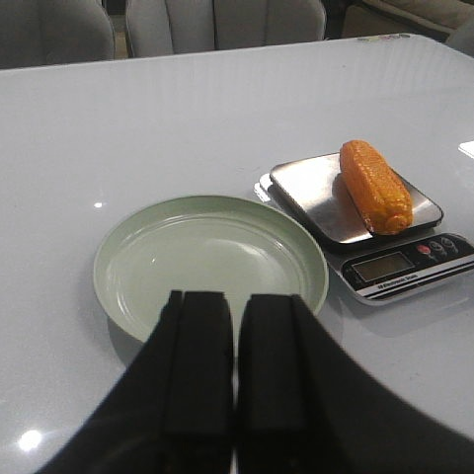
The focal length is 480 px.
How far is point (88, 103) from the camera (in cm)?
71.7
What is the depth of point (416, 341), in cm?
39.7
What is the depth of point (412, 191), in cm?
50.6
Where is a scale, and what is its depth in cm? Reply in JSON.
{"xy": [384, 269], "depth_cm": 42.6}
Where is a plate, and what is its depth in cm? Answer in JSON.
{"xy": [237, 247], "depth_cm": 46.1}
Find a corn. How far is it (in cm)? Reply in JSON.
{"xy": [381, 197], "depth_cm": 42.5}
